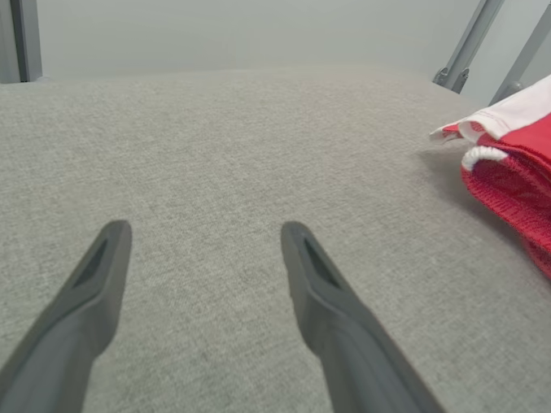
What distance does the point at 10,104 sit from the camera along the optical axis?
0.223 meters

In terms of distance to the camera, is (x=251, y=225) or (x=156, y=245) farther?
(x=251, y=225)

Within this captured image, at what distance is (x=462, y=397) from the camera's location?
0.149m

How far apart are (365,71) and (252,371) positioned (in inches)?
15.74

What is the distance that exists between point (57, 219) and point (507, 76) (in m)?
1.261

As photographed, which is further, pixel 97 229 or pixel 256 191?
pixel 256 191

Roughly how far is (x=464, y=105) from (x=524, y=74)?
2.786 ft

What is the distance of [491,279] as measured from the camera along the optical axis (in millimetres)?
206

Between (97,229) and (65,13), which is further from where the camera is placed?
(65,13)

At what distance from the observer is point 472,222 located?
24.1 cm

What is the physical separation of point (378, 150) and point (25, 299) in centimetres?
23.2

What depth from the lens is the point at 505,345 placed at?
0.573 feet

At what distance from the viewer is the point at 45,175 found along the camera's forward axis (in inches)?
6.88

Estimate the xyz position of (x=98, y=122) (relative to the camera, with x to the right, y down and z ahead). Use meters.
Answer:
(-0.107, -0.051, 0.228)

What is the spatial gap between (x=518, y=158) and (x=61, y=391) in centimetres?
24.1

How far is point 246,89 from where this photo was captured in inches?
12.68

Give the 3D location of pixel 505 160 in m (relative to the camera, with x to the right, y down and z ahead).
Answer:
(0.122, -0.025, 0.228)

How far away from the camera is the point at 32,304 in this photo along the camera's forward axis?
0.404ft

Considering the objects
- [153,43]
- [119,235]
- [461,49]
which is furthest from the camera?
[461,49]

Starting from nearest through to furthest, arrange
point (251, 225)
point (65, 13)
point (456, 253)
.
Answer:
point (251, 225) < point (456, 253) < point (65, 13)

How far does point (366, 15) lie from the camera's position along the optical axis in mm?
831

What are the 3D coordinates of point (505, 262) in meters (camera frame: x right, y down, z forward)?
(0.118, 0.029, 0.220)

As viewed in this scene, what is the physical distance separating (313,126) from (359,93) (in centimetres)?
11.3
